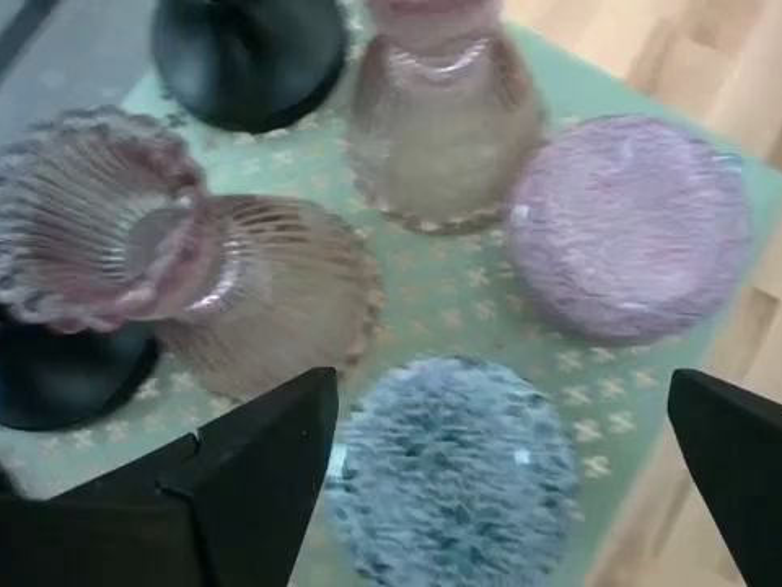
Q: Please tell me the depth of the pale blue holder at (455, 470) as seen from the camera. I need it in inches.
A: About 5.0 inches.
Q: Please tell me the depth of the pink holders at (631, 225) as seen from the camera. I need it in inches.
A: About 5.3 inches.
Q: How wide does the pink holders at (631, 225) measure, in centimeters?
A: About 6.2 centimeters.
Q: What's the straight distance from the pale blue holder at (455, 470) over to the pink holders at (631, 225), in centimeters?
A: About 7.5 centimeters.
